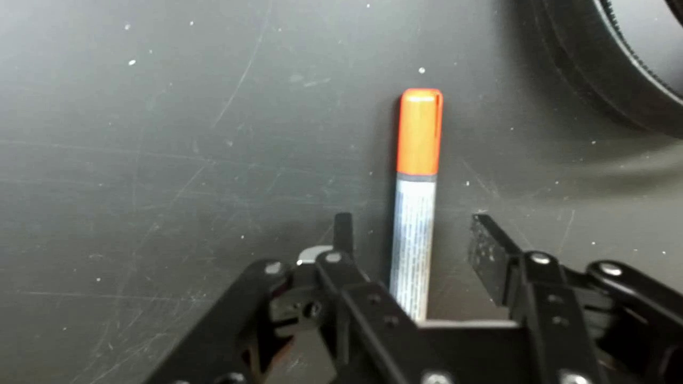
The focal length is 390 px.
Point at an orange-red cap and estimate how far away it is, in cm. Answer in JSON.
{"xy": [420, 100], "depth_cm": 16.8}
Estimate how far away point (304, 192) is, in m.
0.182
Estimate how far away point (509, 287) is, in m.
0.132
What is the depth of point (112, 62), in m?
0.155
